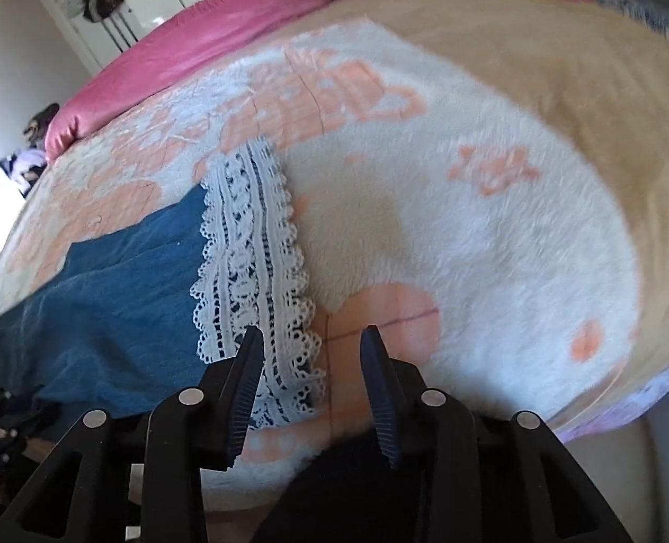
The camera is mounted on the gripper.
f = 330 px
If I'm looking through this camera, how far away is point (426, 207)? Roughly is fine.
0.20 m
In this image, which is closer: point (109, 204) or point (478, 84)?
point (478, 84)
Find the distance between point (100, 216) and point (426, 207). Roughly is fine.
0.43 m
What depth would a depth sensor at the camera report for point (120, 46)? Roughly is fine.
2.23 m
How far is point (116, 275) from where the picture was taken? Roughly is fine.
0.24 m
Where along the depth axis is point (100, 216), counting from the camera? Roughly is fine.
0.37 m
